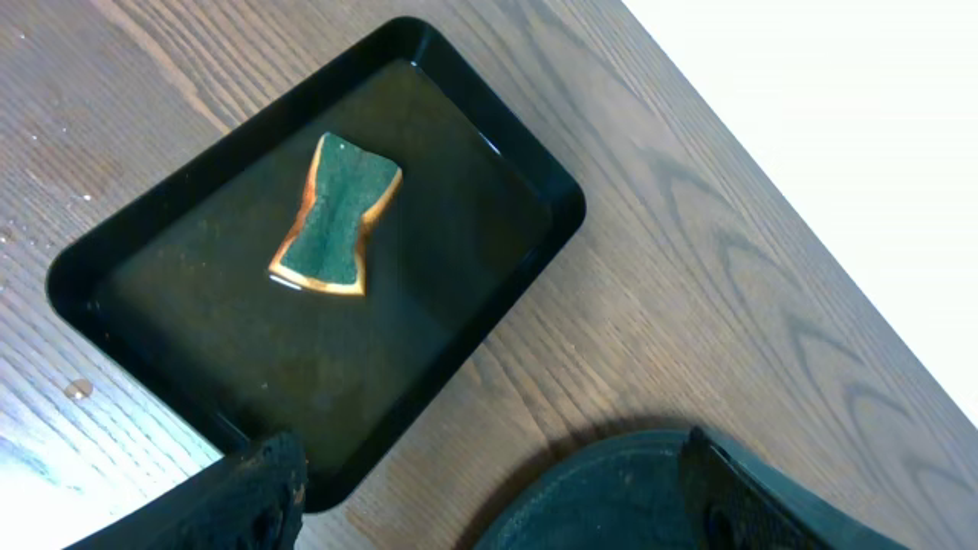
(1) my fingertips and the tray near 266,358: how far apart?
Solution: Approximately 240mm.
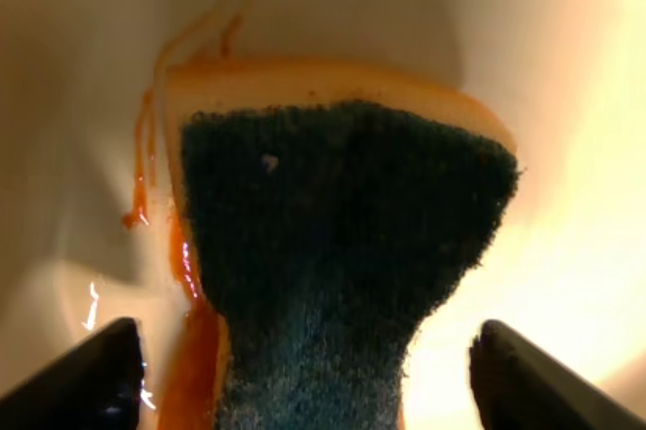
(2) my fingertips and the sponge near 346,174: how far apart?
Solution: Approximately 42mm.
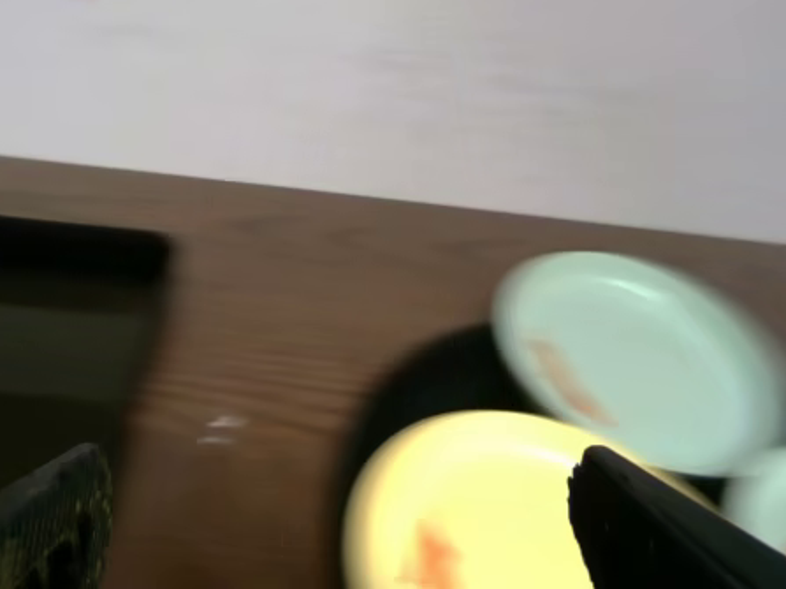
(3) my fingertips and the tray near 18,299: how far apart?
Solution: Approximately 365mm.
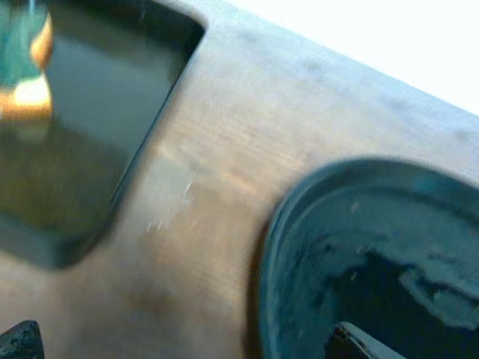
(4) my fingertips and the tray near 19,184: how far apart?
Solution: Approximately 158mm.
